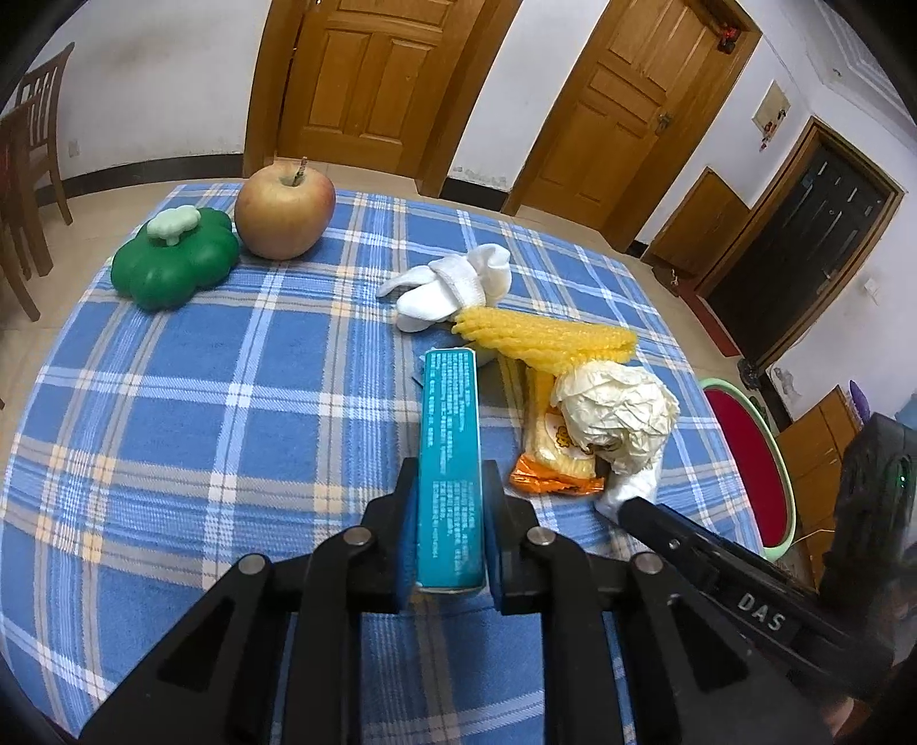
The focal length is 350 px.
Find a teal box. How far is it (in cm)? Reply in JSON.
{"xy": [450, 531], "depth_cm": 9.1}
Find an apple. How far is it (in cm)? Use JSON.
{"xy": [285, 208], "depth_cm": 17.5}
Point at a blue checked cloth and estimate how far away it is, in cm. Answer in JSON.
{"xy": [236, 423], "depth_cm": 13.9}
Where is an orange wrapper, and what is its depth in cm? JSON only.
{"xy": [530, 477], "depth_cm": 16.0}
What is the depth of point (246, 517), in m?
0.12
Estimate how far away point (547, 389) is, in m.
0.18
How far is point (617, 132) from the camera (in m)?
1.54
